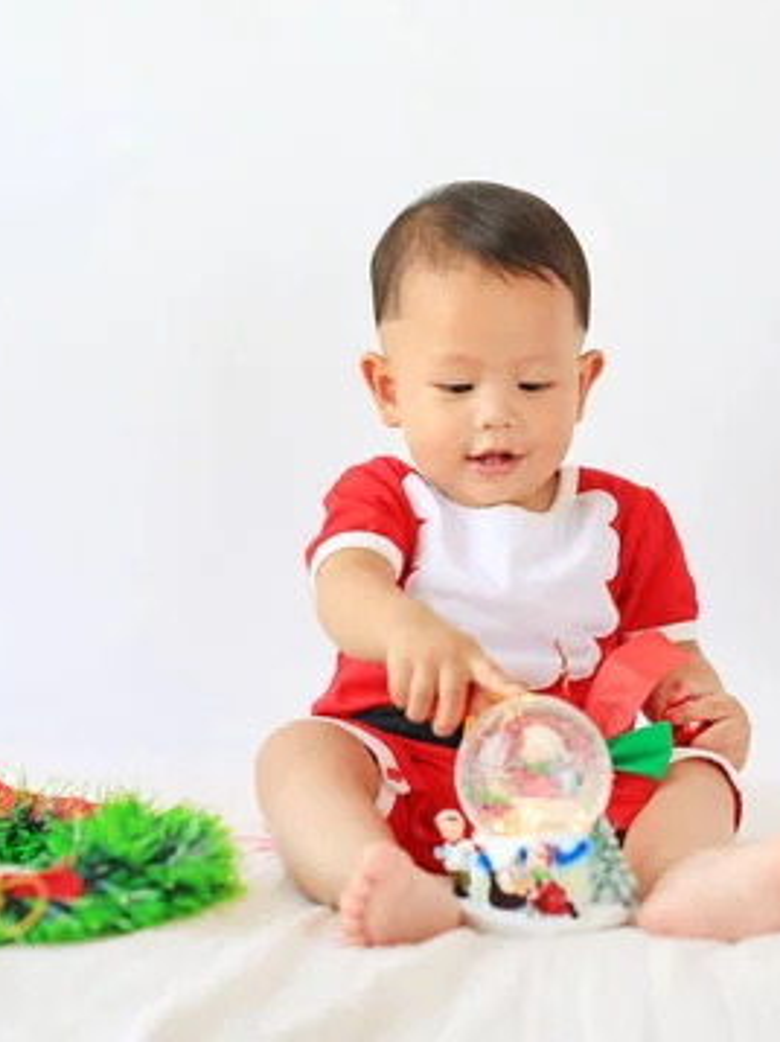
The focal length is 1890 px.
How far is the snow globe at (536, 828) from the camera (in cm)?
107.7
